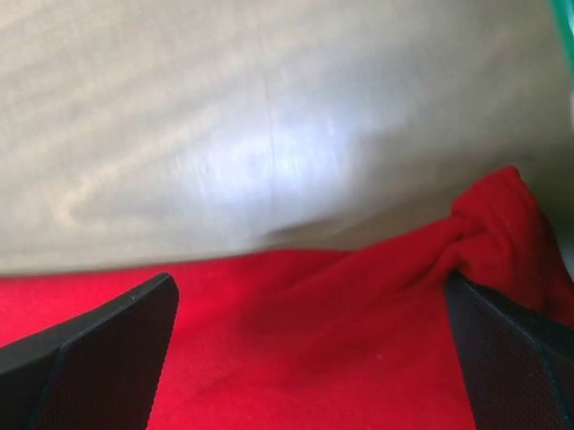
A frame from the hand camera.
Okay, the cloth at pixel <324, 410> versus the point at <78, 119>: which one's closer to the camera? The cloth at pixel <324, 410> is in front.
